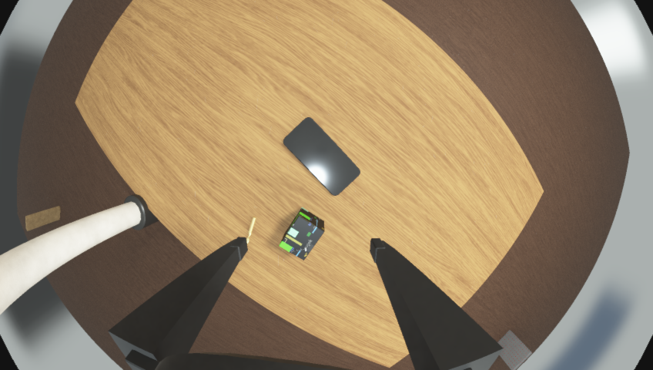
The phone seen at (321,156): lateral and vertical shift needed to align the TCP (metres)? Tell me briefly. 0.008 meters to the right and 0.039 meters up.
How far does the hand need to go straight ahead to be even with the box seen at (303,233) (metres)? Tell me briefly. Still 0.222 meters.
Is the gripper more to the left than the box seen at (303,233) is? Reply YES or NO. NO
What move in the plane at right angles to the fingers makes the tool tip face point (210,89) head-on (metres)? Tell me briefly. You'd go 0.224 meters to the left and 0.186 meters up.
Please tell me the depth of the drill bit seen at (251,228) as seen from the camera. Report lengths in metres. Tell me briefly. Roughly 0.429 meters from the viewpoint.
